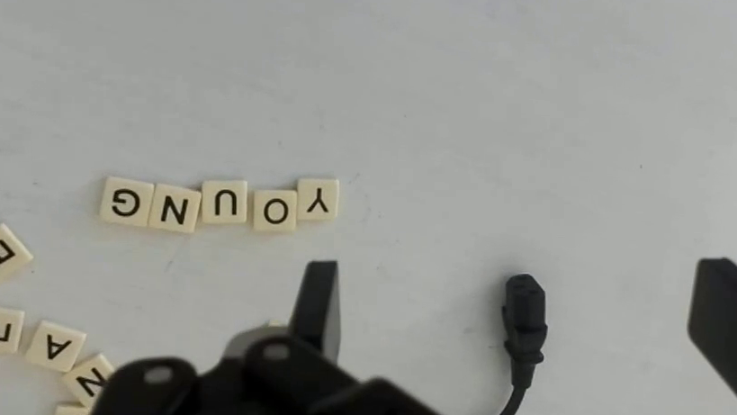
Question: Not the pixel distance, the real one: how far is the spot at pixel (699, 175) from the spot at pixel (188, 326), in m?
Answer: 0.278

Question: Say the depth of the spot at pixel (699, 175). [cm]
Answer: 35.7

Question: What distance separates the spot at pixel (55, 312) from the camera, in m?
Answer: 0.280

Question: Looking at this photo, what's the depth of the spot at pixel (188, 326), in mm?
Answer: 298

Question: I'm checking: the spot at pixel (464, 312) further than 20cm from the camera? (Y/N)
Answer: Y

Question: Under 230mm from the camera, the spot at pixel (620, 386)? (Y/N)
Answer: N

